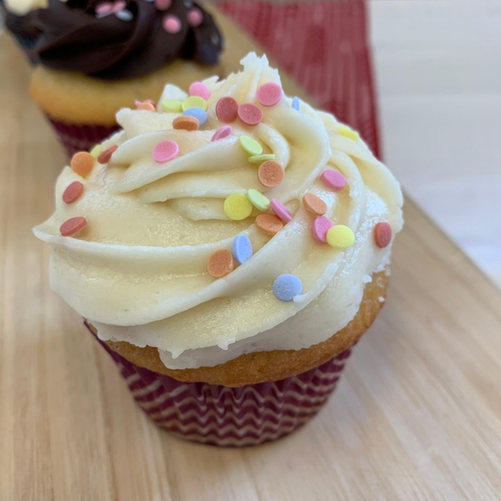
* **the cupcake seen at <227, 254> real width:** 3.0 in.
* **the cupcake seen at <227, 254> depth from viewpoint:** 7.2 in.
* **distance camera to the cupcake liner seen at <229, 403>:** 8.3 in.
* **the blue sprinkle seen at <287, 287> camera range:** 7.1 in.
